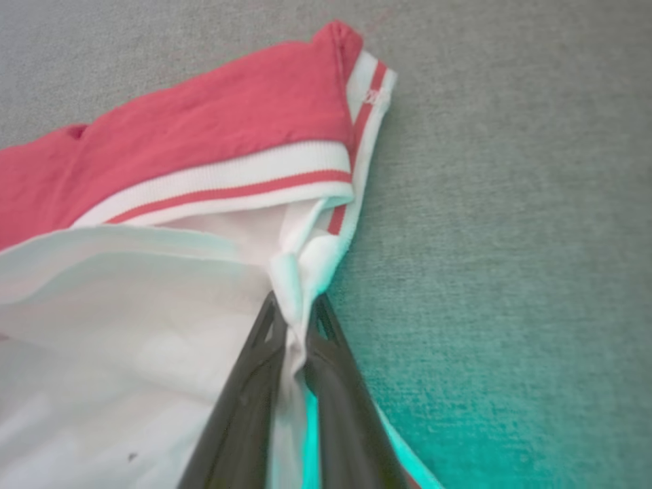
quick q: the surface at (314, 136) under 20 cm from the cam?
yes
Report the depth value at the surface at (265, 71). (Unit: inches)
Roughly 4.7 in from the viewpoint.
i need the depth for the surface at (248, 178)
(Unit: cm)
I'd say 10.3 cm.
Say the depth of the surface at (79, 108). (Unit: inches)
Somewhere near 5.9 in.
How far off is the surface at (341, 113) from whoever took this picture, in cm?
The surface at (341, 113) sits about 10.9 cm away.
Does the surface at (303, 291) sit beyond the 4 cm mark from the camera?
yes
